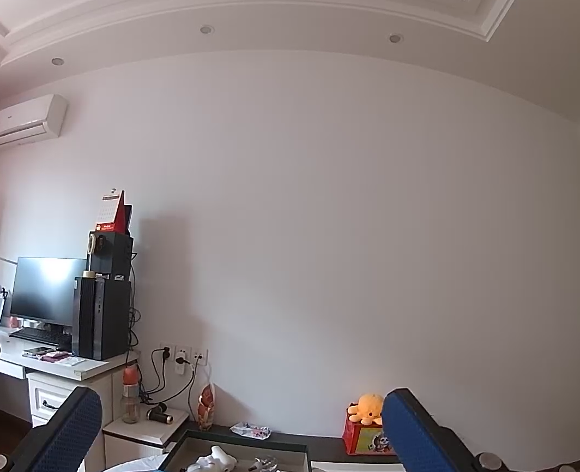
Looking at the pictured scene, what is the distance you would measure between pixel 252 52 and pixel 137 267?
1481 millimetres

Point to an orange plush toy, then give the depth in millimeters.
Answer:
[370, 407], 1312 millimeters

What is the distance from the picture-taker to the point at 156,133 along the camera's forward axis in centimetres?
179.2

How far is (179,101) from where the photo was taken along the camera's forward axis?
1835mm

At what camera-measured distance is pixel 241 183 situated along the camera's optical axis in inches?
67.68

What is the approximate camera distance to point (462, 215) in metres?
1.702

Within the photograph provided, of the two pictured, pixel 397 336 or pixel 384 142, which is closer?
pixel 397 336

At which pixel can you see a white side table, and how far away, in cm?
(143, 427), 119.3 cm

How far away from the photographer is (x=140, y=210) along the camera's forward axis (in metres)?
1.691

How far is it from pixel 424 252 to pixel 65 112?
7.919 ft

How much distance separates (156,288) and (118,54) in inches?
62.73

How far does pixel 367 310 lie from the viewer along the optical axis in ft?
5.218

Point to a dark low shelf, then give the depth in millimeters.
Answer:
(328,446), 1332 millimeters

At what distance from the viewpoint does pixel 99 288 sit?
1.259m

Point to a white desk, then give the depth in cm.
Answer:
[72,372], 99.5 cm

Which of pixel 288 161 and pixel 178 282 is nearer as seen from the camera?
pixel 178 282

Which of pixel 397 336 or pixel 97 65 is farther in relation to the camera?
pixel 97 65

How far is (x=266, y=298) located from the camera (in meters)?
1.597

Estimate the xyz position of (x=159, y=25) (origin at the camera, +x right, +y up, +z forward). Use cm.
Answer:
(-68.4, 128.3, 159.7)

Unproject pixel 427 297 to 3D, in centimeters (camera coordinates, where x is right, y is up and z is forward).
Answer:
(71.0, -28.4, 160.7)

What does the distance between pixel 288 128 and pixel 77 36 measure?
57.58 inches
